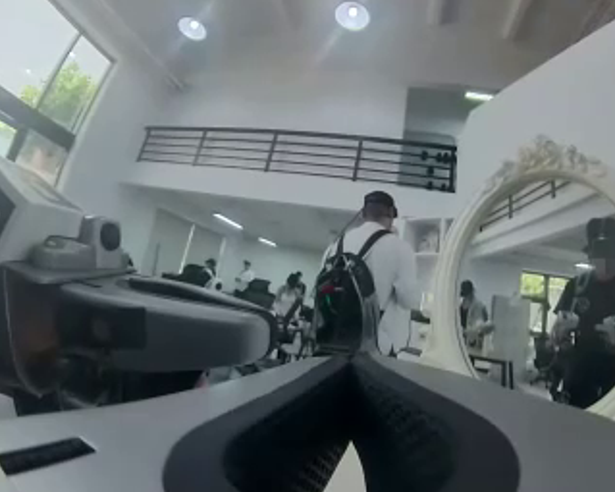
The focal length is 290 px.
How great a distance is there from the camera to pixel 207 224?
20.306 feet

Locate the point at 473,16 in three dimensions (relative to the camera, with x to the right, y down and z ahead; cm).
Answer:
(264.1, -382.0, 347.9)

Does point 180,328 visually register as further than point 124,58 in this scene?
No

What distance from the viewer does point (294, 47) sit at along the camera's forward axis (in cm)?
463.6

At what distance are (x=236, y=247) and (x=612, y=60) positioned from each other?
6170 millimetres

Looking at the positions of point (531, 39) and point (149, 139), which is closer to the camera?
point (531, 39)

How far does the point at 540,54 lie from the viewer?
3478 mm

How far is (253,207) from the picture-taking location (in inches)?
183.88

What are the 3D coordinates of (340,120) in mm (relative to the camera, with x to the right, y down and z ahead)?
(468, -1936, 4253)

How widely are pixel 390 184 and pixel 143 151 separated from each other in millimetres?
4493

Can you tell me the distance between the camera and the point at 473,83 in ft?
12.425

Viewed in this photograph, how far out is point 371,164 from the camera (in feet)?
13.278

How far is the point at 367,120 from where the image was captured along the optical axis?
415.2 cm

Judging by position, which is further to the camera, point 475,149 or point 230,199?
point 230,199

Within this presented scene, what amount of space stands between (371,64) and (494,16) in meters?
2.324

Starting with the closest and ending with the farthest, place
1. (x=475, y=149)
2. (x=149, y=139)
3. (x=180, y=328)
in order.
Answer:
(x=180, y=328) < (x=475, y=149) < (x=149, y=139)

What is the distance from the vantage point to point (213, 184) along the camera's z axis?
4598 mm

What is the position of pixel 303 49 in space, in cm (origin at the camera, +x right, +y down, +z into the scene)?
(-18.0, -351.1, 461.4)

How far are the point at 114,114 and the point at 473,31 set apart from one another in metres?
6.457

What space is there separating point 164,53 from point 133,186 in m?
2.484

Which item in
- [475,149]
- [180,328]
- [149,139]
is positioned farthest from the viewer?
[149,139]

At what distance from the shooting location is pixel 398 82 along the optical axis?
13.630 feet

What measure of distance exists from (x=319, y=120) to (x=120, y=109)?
11.561 feet
